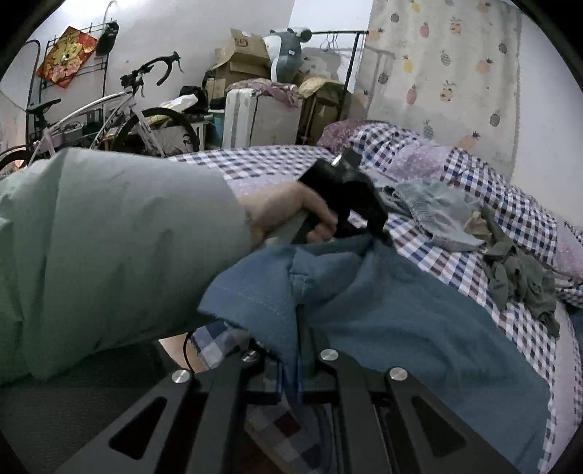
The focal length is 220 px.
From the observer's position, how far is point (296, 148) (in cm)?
87.5

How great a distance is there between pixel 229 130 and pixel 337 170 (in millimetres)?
1278

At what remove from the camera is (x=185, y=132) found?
4.022ft

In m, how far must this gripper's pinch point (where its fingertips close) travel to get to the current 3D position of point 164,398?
0.086

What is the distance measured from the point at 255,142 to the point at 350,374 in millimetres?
1308

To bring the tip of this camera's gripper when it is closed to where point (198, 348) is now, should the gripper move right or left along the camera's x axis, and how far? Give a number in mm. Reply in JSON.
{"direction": "left", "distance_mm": 115}

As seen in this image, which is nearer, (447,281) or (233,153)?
(447,281)

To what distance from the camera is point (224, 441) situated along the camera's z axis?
4.1cm

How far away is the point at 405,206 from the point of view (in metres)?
0.552

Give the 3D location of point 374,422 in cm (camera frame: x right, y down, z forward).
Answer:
(2.4, 4.6, 4.5)

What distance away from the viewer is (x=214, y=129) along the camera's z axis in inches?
53.94

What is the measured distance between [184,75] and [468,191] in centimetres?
195.7

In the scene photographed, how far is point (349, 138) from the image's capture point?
0.917 m

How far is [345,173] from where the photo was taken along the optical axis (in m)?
0.230

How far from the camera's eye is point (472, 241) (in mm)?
466

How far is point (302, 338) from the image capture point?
0.093 metres

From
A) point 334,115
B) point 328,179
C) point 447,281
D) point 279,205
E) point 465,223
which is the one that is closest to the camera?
point 279,205

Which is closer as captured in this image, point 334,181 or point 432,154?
point 334,181

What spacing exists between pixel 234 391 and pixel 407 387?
59 mm

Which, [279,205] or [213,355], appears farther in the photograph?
[213,355]

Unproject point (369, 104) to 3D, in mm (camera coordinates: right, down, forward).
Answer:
(577, -1047, 1251)

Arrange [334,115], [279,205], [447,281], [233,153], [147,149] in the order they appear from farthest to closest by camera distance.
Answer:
1. [334,115]
2. [147,149]
3. [233,153]
4. [447,281]
5. [279,205]

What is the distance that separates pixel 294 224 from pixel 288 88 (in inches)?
50.16

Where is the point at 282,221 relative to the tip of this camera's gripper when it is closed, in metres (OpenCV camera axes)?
(-0.006, -0.066, 0.073)

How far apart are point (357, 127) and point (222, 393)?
1.140 m

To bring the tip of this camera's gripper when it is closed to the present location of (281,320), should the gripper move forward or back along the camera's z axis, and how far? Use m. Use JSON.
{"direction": "back", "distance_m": 0.033}

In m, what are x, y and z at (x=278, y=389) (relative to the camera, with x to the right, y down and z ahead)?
(-0.003, 0.049, 0.070)
